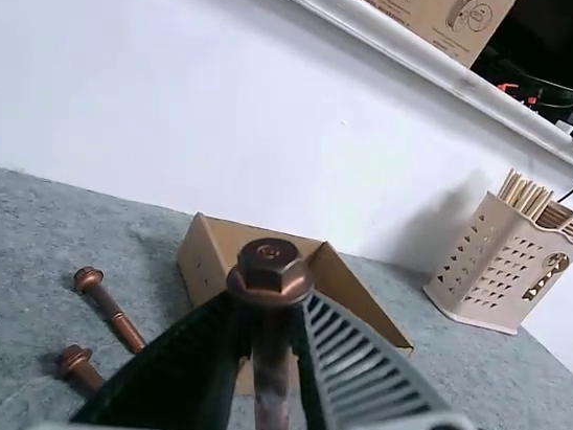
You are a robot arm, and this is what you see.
In this photo, does the surface at x=160, y=206 lie less than 76 cm from the point the shot was taken from? (yes/no) Answer: yes
Estimate the distance between the camera and the surface at x=283, y=189. Give it in centimeters. Answer: 54.7 cm
Distance from camera: which is greater, the surface at x=369, y=307 or the surface at x=169, y=313? Answer: the surface at x=369, y=307
the depth at the surface at x=281, y=54? Give it in centimeters. Answer: 47.0 cm
Less than 20 cm from the camera: is that where the surface at x=48, y=159 is? (yes/no) Answer: no
